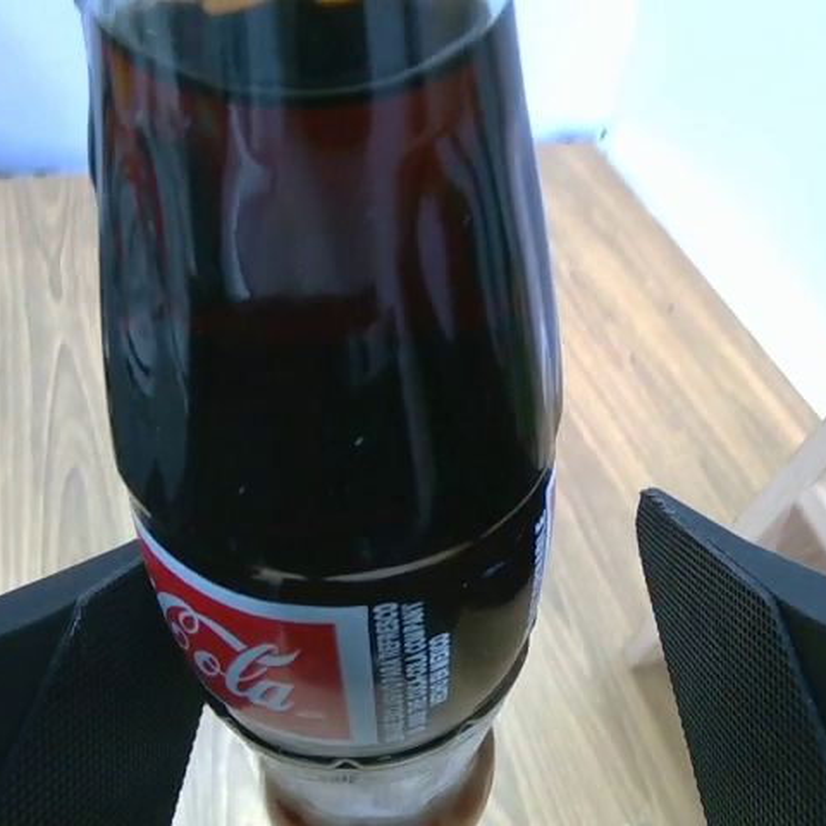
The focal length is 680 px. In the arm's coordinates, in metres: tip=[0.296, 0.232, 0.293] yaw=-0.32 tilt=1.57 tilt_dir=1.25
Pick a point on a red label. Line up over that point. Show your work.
Red label: pixel (289, 666)
Where the gripper would land: (371, 787)
Error right in the image ≈ -0.023 m
Error up in the image ≈ -0.052 m (measured parallel to the ground, though from here the point appears above the landing spot)
Image right, in the arm's axes = (cos(yaw), sin(yaw)) = (cos(-0.32), sin(-0.32)) = (0.949, -0.315)
Image up, in the arm's axes = (-sin(yaw), cos(yaw)) = (0.315, 0.949)
Move = error right × image right + error up × image up = -0.023 × (0.949, -0.315) + (-0.052) × (0.315, 0.949) = (-0.038, -0.042) m
New position = tip + move = (0.296, 0.232) + (-0.038, -0.042) = (0.258, 0.190) m
Length of the move = √((-0.038)² + (-0.042)²) = 0.057 m
Lined up before moving (within 0.02 m)? 0.057 ≥ 0.02, so no
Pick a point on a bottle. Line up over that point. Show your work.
Bottle: pixel (300, 592)
Where the gripper would land: (371, 787)
Error right in the image ≈ -0.022 m
Error up in the image ≈ -0.048 m (measured parallel to the ground, though from here the point appears above the landing spot)
Image right, in the arm's axes = (cos(yaw), sin(yaw)) = (cos(-0.32), sin(-0.32)) = (0.949, -0.315)
Image up, in the arm's axes = (-sin(yaw), cos(yaw)) = (0.315, 0.949)
Move = error right × image right + error up × image up = -0.022 × (0.949, -0.315) + (-0.048) × (0.315, 0.949) = (-0.036, -0.039) m
New position = tip + move = (0.296, 0.232) + (-0.036, -0.039) = (0.260, 0.193) m
Length of the move = √((-0.036)² + (-0.039)²) = 0.053 m
Lined up before moving (within 0.02 m)? 0.053 ≥ 0.02, so no
